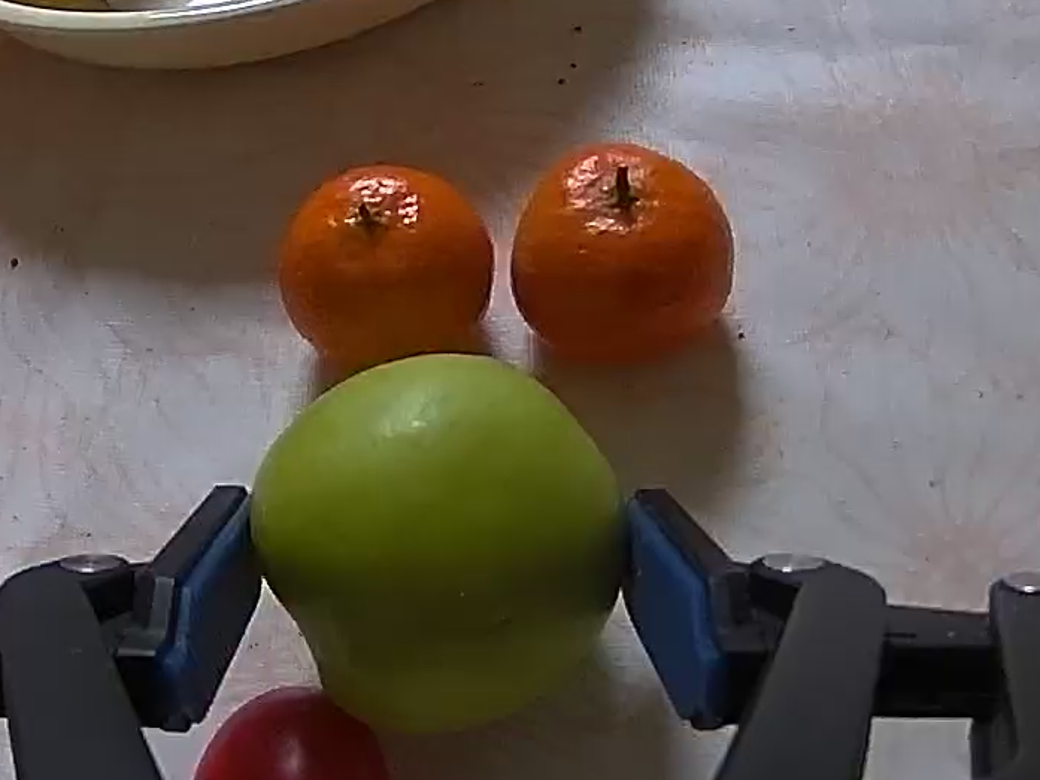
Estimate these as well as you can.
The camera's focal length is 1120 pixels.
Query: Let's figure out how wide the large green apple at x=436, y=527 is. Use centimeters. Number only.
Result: 4.1
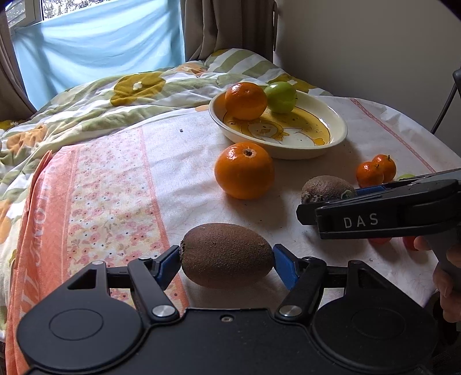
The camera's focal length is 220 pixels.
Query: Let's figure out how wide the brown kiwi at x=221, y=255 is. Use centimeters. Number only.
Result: 5.9
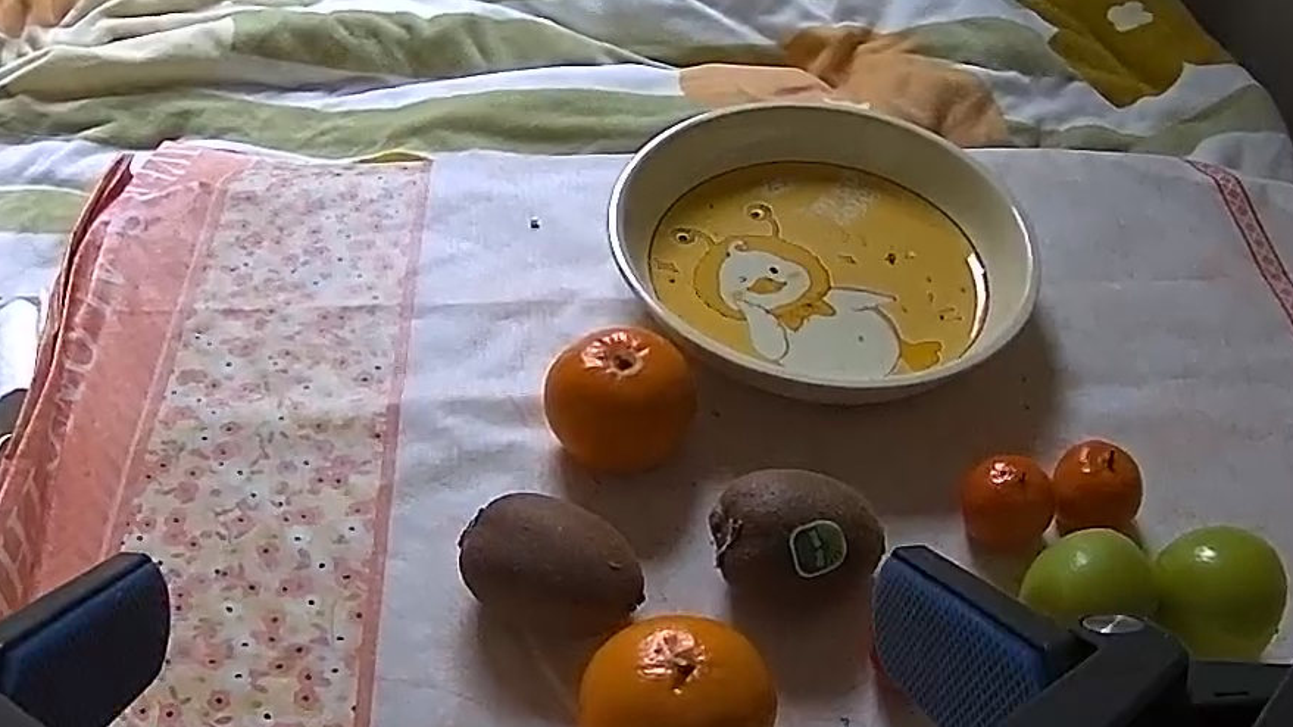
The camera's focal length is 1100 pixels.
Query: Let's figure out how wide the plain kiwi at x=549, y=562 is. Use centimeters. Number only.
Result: 4.4
